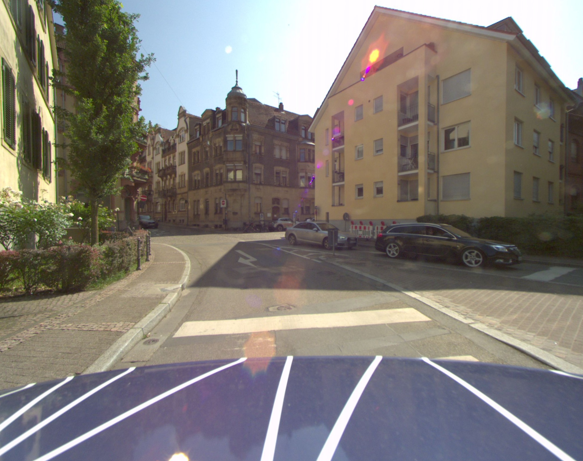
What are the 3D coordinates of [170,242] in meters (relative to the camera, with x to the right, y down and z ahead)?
(-8.20, 0.82, 17.72)

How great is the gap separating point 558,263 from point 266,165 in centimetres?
2681

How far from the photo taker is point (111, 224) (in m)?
11.0

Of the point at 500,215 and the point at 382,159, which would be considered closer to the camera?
the point at 500,215

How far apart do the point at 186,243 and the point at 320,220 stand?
38.8 feet

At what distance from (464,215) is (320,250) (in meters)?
8.06

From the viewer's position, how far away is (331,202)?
20855mm

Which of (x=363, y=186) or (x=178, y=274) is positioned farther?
(x=363, y=186)

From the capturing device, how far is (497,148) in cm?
1297

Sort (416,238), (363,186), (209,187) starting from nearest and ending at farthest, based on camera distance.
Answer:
(416,238) → (363,186) → (209,187)

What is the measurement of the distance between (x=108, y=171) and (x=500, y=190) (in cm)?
1722

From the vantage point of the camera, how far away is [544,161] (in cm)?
1628

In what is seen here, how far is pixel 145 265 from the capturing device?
28.3ft

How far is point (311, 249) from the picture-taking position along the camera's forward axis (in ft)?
46.9

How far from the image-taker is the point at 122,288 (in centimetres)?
599

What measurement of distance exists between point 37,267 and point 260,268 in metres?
5.64

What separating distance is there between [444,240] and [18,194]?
1299 centimetres

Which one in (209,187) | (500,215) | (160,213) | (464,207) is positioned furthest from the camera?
(160,213)

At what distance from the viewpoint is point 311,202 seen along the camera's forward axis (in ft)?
118

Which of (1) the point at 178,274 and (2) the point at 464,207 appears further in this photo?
(2) the point at 464,207

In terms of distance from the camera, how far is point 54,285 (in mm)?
4835

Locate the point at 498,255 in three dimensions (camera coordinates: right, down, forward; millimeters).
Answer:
(6219, 740, 7947)

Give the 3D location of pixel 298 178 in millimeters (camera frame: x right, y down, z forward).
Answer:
(860, -6858, 34421)
